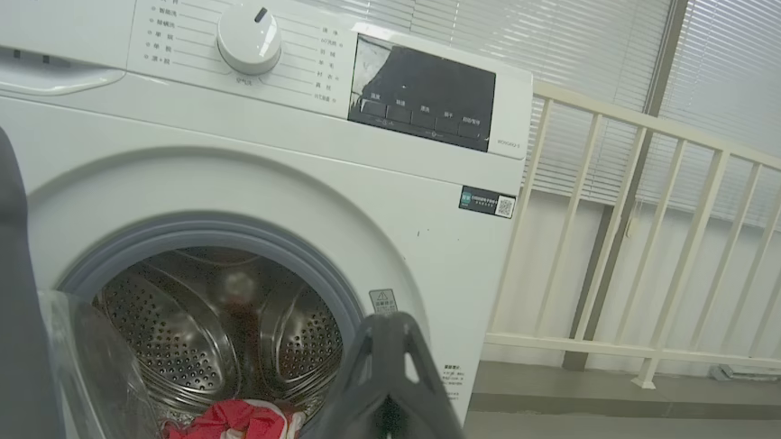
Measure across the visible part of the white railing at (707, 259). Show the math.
Real size ≈ 82.7 cm
Edge pixels: (677, 361), (742, 145)
Apparent size = sqrt((742 - 677)^2 + (361 - 145)^2) = 226 px
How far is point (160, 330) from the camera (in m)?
0.748
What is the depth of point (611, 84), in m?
1.493
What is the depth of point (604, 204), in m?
1.548
